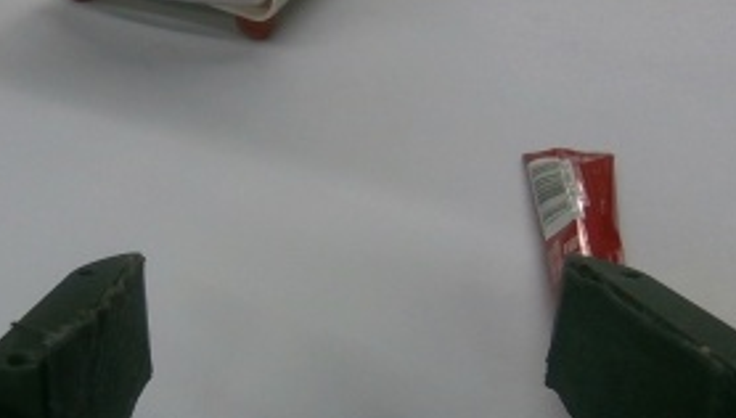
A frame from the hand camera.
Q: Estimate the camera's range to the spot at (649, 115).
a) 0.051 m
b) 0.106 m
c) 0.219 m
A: c
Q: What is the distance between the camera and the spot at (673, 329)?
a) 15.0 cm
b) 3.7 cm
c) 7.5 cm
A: c
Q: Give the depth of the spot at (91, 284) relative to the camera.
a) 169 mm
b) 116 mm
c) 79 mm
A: c
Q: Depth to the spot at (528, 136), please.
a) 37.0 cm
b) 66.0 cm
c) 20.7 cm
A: c
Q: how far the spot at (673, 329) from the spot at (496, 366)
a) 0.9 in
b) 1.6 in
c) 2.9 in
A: c
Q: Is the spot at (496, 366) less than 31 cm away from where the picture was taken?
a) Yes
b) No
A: a
